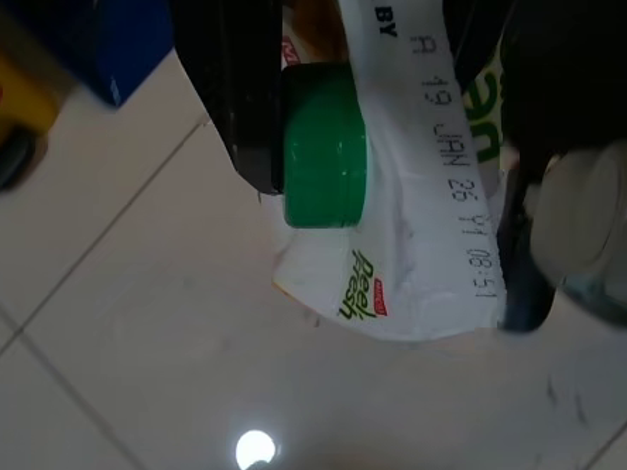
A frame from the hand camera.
<question>How wide is the green cap where the fingers would close on it?</question>
<answer>1.1 centimetres.</answer>
<question>Where along the depth axis is the green cap, counting from the camera?</question>
<answer>8.0 centimetres.</answer>
<question>longest dimension the green cap</question>
<answer>2.4 centimetres.</answer>
